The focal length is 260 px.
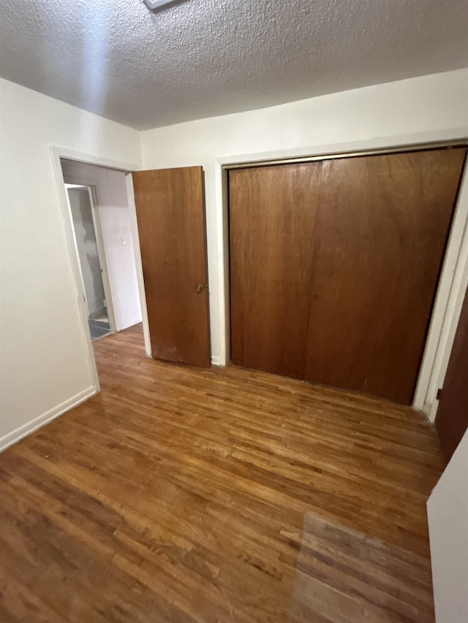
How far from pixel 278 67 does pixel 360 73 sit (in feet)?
1.70

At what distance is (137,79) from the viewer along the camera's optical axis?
1598 millimetres

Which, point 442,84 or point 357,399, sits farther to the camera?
point 357,399

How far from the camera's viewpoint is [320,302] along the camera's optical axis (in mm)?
2238

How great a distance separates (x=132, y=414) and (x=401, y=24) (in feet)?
9.38

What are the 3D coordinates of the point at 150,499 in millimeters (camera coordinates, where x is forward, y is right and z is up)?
(1442, -473, -1066)

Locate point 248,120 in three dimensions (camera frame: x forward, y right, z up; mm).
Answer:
(2078, 116, 1554)

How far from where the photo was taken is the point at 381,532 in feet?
4.18

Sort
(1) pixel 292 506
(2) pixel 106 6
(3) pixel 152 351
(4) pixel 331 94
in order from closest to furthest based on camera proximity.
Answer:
1. (2) pixel 106 6
2. (1) pixel 292 506
3. (4) pixel 331 94
4. (3) pixel 152 351

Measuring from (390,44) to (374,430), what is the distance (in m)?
2.35

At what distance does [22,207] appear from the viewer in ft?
5.60

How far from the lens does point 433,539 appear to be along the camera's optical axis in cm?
118

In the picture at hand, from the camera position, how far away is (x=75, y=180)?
3.11m

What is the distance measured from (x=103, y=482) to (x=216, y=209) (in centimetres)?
221

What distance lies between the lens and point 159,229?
2471mm

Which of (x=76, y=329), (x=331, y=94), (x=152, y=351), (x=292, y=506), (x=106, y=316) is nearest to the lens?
(x=292, y=506)

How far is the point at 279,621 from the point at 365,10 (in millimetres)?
2533

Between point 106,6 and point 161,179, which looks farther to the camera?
point 161,179

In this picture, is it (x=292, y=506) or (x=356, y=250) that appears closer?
(x=292, y=506)

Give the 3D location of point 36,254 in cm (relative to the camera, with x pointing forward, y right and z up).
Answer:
(182, -141, 41)

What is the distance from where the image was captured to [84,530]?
130cm

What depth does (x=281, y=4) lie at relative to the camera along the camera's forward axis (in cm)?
108

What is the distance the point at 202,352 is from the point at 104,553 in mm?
1696
